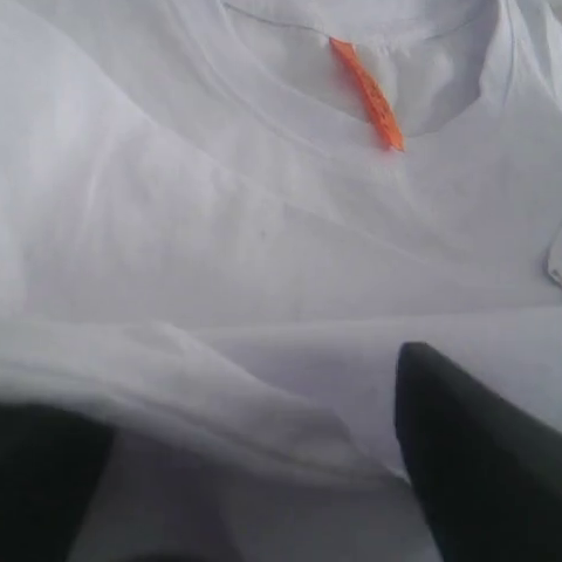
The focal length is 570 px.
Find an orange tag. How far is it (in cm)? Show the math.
Pixel: (375, 102)
Endpoints: (341, 41), (400, 150)
Apparent span = sqrt((400 - 341)**2 + (150 - 41)**2) = 124 px
True span ~ 5.1 cm
Distance = focal length * true span / apparent span = 570 * 5.1 / 124 = 23.4 cm
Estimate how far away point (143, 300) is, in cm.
15.6
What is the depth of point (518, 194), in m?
0.25
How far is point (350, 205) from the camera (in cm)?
20.2
